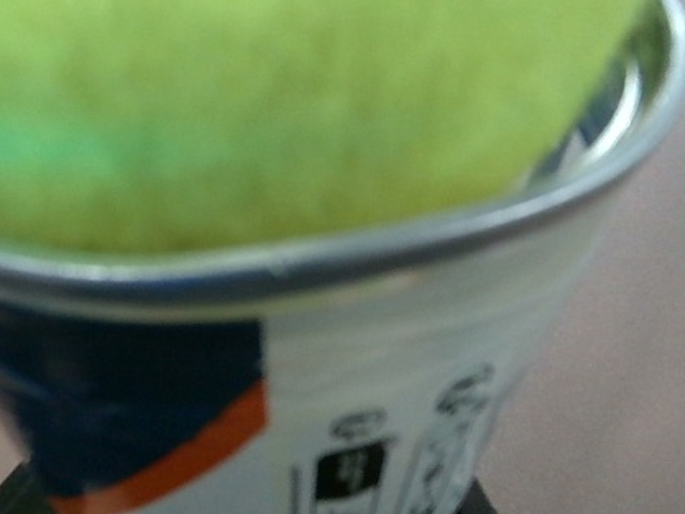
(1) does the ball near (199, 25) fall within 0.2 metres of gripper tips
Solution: yes
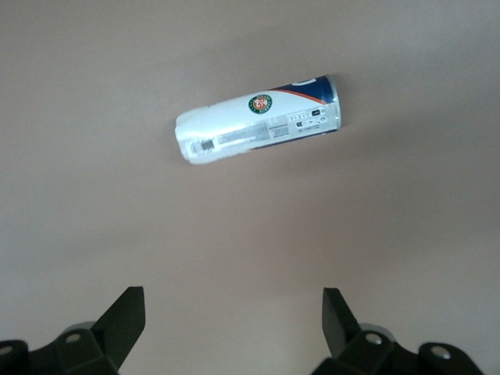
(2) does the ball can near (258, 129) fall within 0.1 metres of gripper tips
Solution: no
